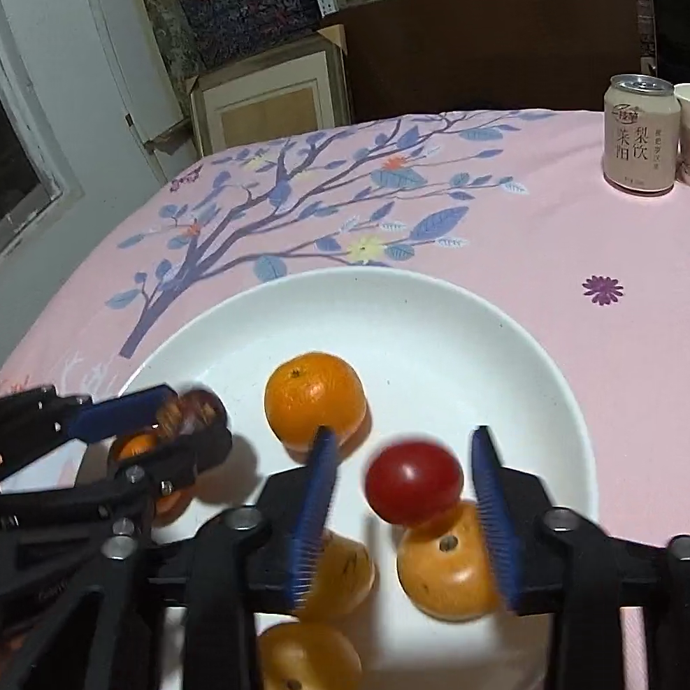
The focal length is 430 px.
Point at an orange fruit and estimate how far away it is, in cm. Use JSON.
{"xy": [315, 391], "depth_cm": 17.9}
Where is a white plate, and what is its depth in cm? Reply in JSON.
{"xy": [443, 365], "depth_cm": 21.5}
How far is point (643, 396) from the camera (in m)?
0.19
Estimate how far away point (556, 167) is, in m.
0.35
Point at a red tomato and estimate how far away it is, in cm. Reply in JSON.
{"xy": [412, 482], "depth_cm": 11.0}
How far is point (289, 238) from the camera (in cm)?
36.1
